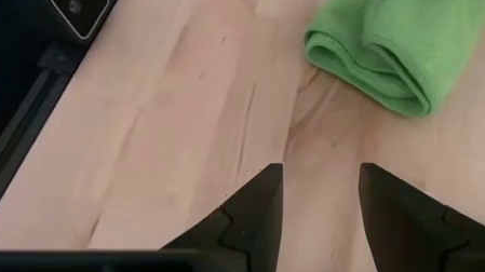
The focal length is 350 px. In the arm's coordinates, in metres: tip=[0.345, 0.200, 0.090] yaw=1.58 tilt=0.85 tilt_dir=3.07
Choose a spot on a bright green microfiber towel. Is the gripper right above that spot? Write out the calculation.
Bright green microfiber towel: at (393, 35)
Spot straight below the gripper: (295, 234)
Error right in the picture ≈ 0.056 m
Error up in the picture ≈ 0.110 m
Picture right, in the arm's axes = (cos(yaw), sin(yaw)) = (cos(1.58), sin(1.58)) = (-0.009, 1.000)
Picture up, in the arm's axes = (-sin(yaw), cos(yaw)) = (-1.000, -0.009)
Move = error right × picture right + error up × picture up = 0.056 × (-0.009, 1.000) + 0.110 × (-1.000, -0.009) = (-0.111, 0.055) m
Target = tip + move = (0.345, 0.200) + (-0.111, 0.055) = (0.234, 0.255) m
Length of the move = √((-0.111)² + 0.055²) = 0.124 m
Lined up (within 0.02 m)? 0.124 ≥ 0.02, so no
